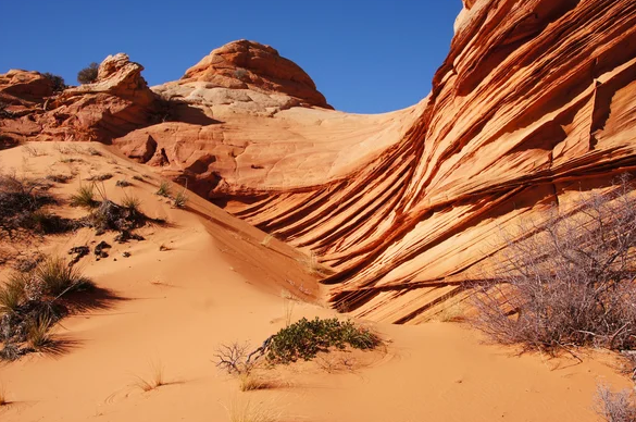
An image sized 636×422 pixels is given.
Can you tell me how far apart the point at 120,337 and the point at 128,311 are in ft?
2.88

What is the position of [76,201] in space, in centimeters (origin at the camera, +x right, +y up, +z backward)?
(-577, 22, -1040)

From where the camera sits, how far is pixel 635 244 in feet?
15.0

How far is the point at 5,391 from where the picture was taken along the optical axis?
4766 millimetres

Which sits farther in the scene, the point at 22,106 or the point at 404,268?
the point at 22,106

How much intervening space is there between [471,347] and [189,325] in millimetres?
4041

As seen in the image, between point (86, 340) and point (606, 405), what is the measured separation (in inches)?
245

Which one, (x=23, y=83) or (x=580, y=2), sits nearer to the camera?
(x=580, y=2)

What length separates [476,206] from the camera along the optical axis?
7552mm

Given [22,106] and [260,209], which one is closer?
[260,209]

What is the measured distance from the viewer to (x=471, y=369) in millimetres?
4268

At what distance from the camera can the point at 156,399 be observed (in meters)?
4.07

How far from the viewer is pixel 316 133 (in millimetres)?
17938

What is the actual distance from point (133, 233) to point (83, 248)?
114cm

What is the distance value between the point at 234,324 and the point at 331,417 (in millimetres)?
3128

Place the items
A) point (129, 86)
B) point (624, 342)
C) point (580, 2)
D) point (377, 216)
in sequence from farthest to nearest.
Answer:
point (129, 86) → point (377, 216) → point (580, 2) → point (624, 342)

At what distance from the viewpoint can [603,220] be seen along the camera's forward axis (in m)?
5.26

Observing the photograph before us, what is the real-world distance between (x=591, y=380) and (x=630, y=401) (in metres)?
0.55

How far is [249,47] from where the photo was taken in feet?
78.9

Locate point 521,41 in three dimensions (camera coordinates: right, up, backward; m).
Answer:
(3.84, 3.19, -8.14)

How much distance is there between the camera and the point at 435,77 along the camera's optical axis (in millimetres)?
10388

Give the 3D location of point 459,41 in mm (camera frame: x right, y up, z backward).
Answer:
(3085, 3689, -9415)

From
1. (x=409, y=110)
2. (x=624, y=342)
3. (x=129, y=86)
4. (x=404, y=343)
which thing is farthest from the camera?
(x=129, y=86)
